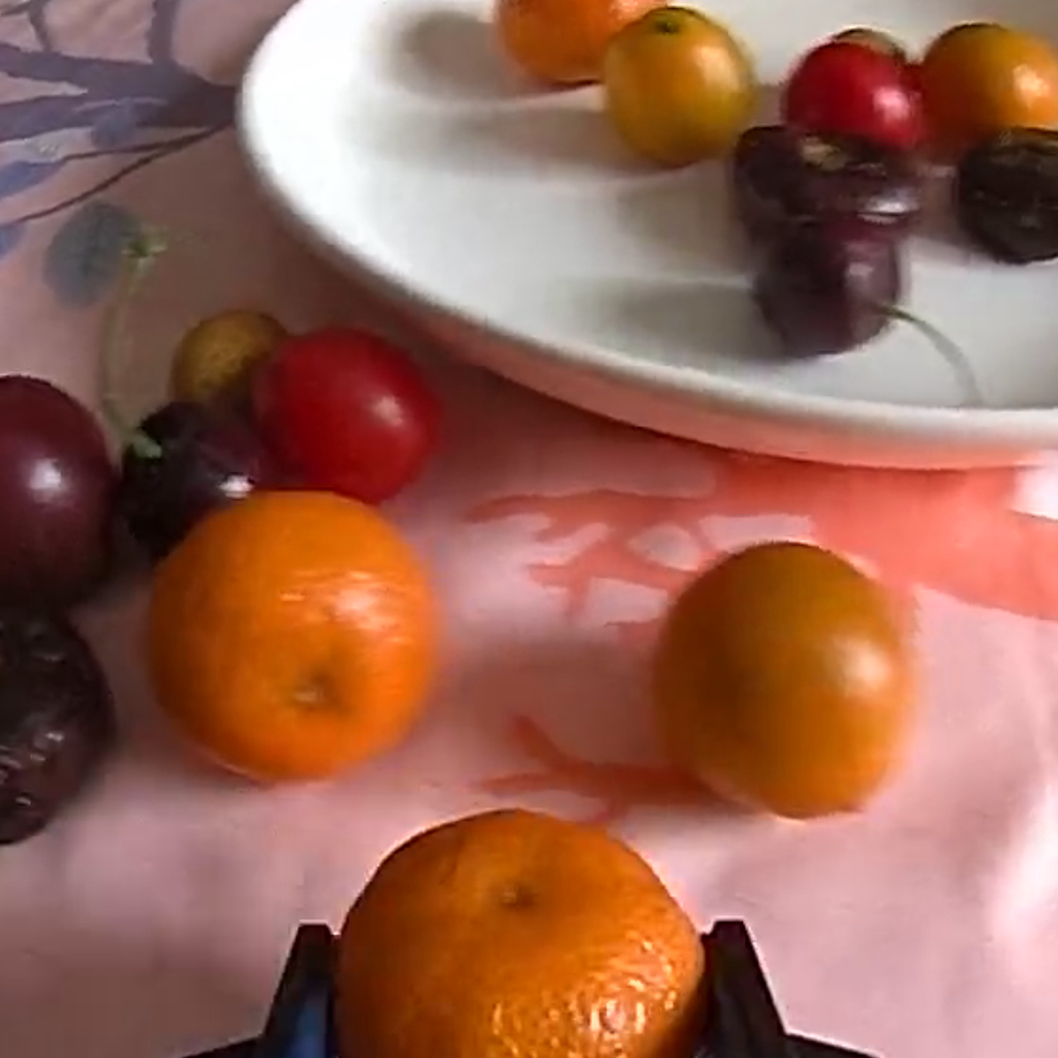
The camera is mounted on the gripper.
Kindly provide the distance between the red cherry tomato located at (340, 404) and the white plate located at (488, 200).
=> about 8.8cm
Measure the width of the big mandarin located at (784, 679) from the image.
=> about 3.5cm
